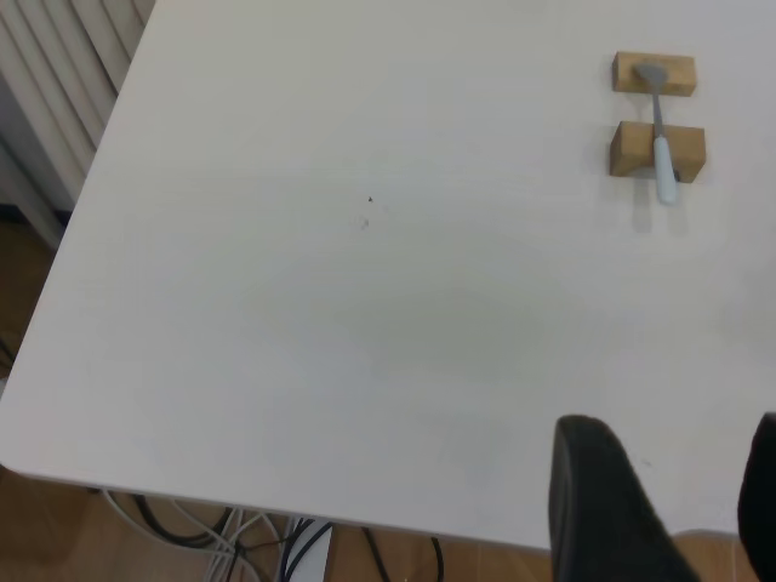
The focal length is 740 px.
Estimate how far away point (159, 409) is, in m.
0.490
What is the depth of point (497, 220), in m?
0.549
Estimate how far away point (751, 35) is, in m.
0.623
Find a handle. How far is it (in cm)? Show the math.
Position in the image: (663, 169)
Edge pixels: (662, 136), (668, 203)
Size in pixels = √((668 − 662)² + (203 − 136)²) = 67 px
Actual size ≈ 5.0 cm
Distance = focal length × actual size ÷ size in pixels = 740 × 5.0 ÷ 67 = 55.2 cm
